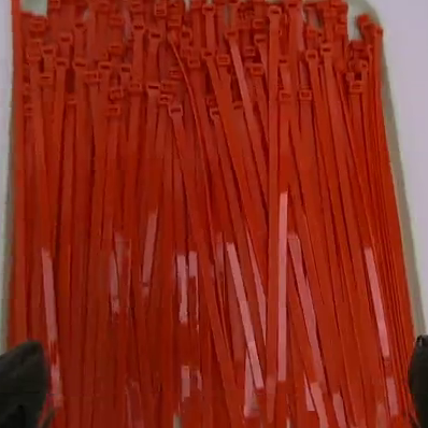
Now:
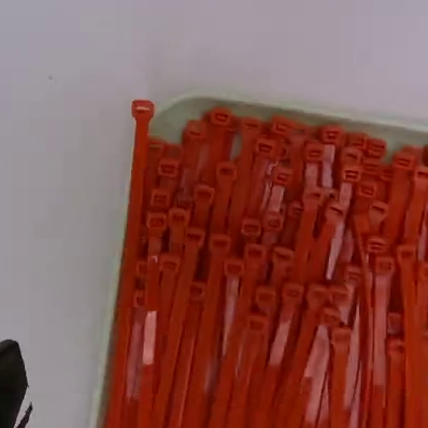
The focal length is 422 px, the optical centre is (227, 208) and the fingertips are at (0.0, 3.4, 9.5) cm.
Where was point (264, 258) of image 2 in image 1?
[112, 71]
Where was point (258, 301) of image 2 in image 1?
[112, 97]
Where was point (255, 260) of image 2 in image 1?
[106, 72]
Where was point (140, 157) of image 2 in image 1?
[16, 21]
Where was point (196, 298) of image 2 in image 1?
[70, 102]
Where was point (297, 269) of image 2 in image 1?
[136, 73]
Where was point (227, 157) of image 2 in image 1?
[79, 18]
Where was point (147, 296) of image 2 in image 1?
[33, 103]
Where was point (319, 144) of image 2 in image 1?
[139, 1]
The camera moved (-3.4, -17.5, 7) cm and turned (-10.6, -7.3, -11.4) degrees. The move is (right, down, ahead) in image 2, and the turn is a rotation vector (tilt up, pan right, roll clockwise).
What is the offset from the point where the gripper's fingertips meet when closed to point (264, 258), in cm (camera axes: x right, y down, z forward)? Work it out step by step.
Match in image 1: (112, 71)
Lens distortion: small
Corrected for the turn = (112, 71) rotated by (10.6, 7.3, 11.4) degrees = (199, -34)
Shift in y = -34 - 258 = -292 px
Pixels from centre = -34 - 208 = -242 px
Depth = (focal length * move down - pixels from centre * move ahead) / shift = (422 * (-17.5) - (-242) * 7) / (-292) = (-7385 - (-1694)) / (-292) = -5691 / (-292) = 19.5 cm
Right of the camera = (x - centre x) * depth / focal length = (264 - 227) * 19.5 / 422 = 1.7 cm
Down from the camera = (y - centre y) * depth / focal length = (258 - 208) * 19.5 / 422 = 2.3 cm
Offset = (right, down, depth) - fingertips = (1.7, 2.3, 19.5) - (0.0, 3.4, 9.5) = (1.7, -1.1, 10.0) cm
Between the fingers? no
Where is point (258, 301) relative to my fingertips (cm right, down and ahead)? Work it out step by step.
Match in image 1: (112, 97)
Lens distortion: small
Corrected for the turn = (112, 97) rotated by (10.6, 7.3, 11.4) degrees = (195, -4)
Shift in y = -4 - 301 = -305 px
Pixels from centre = -4 - 208 = -212 px
Depth = (focal length * move down - pixels from centre * move ahead) / shift = (422 * (-17.5) - (-212) * 7) / (-305) = (-7385 - (-1484)) / (-305) = -5901 / (-305) = 19.3 cm
Right of the camera = (x - centre x) * depth / focal length = (258 - 227) * 19.3 / 422 = 1.4 cm
Down from the camera = (y - centre y) * depth / focal length = (301 - 208) * 19.3 / 422 = 4.3 cm
Offset = (right, down, depth) - fingertips = (1.4, 4.3, 19.3) - (0.0, 3.4, 9.5) = (1.4, 0.9, 9.8) cm
Between the fingers? no
